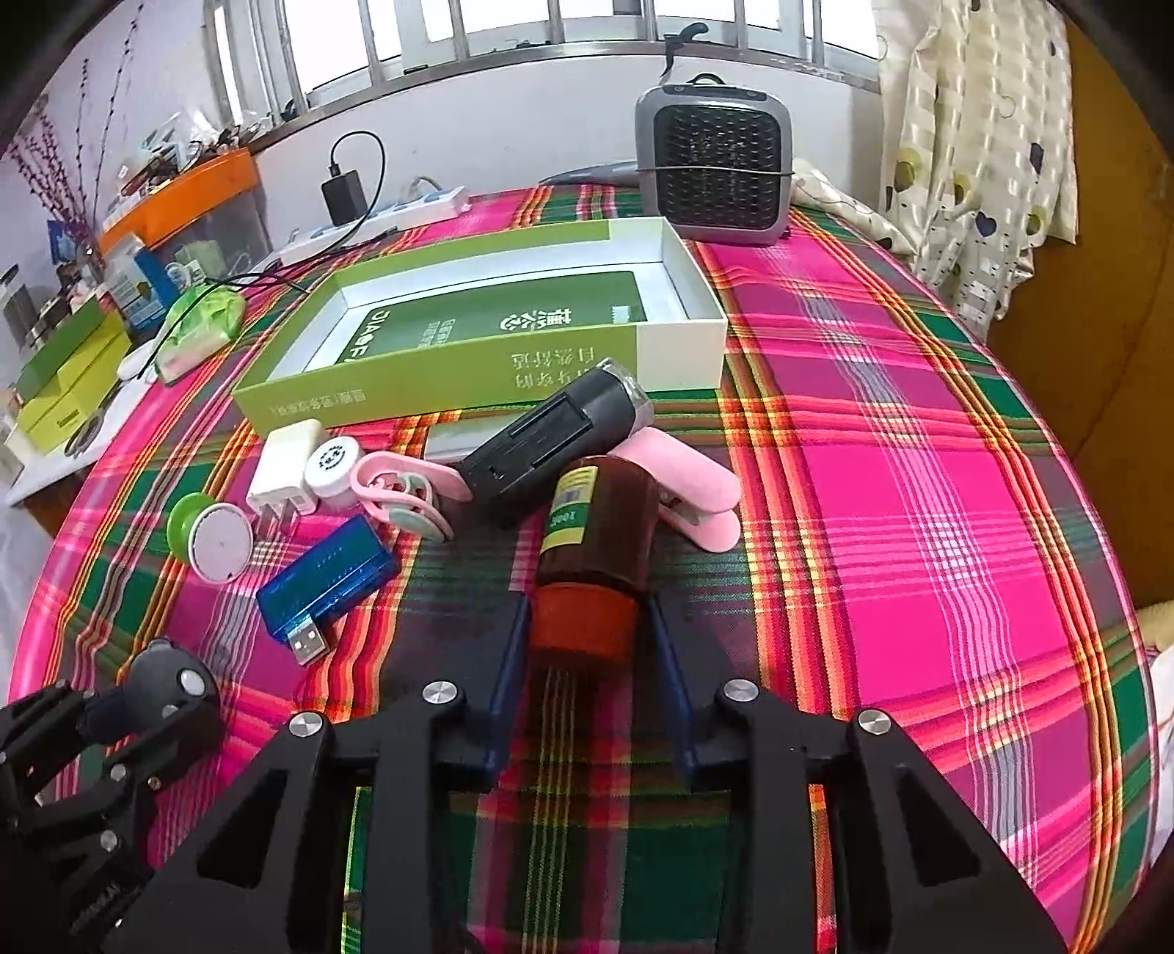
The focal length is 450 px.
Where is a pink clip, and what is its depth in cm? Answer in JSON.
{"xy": [698, 492], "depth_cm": 12.7}
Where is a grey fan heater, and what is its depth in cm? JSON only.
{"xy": [711, 147], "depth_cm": 23.9}
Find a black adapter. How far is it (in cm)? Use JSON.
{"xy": [344, 197], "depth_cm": 40.2}
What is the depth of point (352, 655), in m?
0.124
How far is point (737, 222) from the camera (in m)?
0.279
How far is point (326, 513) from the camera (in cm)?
16.5
